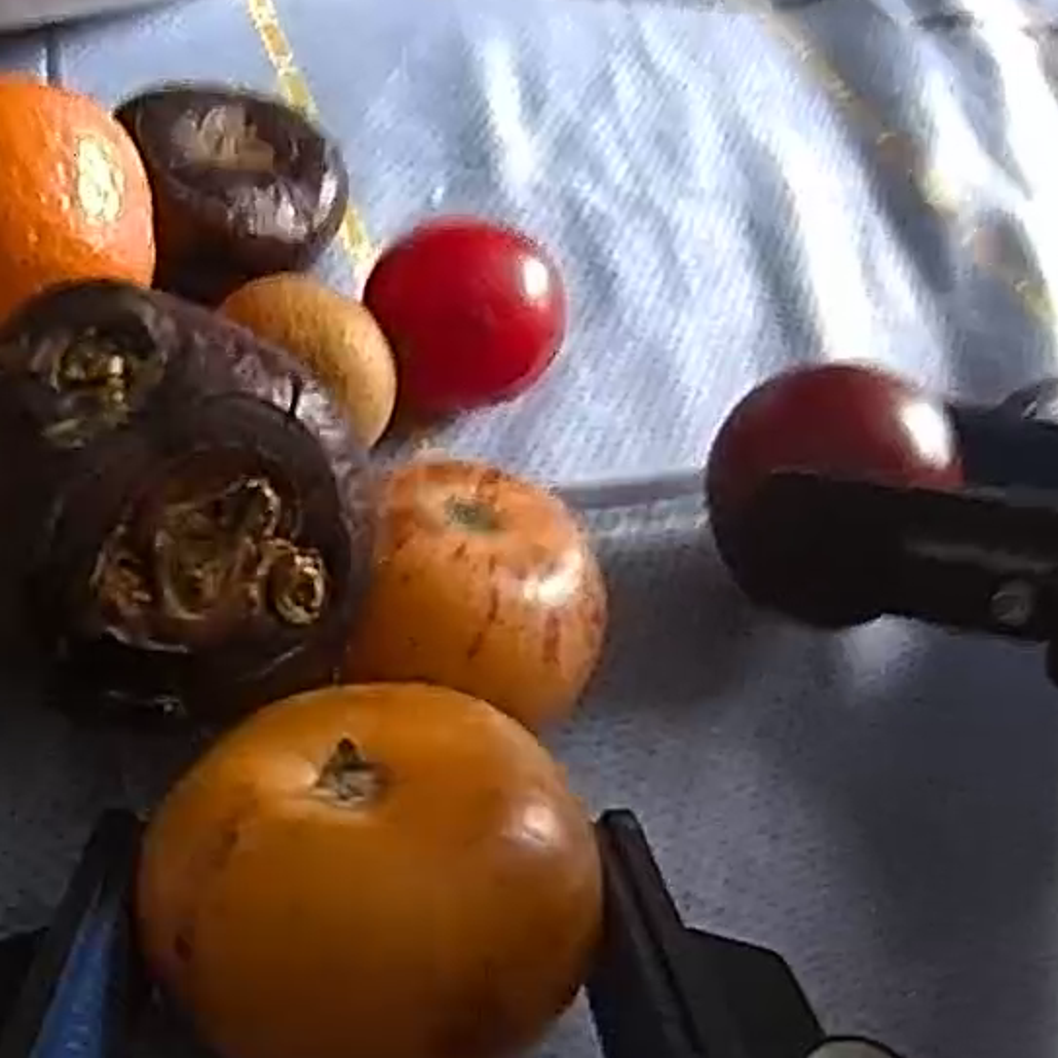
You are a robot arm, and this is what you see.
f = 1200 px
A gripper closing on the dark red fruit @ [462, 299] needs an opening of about 1.1 in.
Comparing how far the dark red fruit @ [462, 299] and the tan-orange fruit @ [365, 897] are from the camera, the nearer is the tan-orange fruit.
